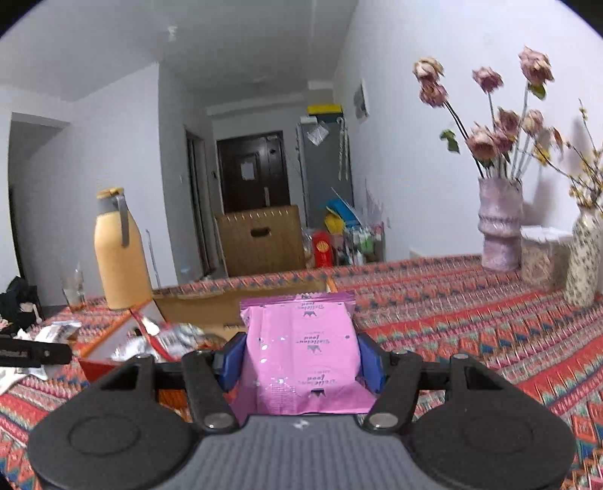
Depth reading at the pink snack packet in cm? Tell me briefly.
Around 12.3 cm.
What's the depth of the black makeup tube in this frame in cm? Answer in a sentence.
I can't see the black makeup tube here.
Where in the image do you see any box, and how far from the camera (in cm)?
x=195, y=305, 46.7 cm
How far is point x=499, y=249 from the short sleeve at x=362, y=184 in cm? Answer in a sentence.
No short sleeve in view, so I can't say.
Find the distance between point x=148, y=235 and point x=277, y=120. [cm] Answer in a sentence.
I'd say 311.0 cm.
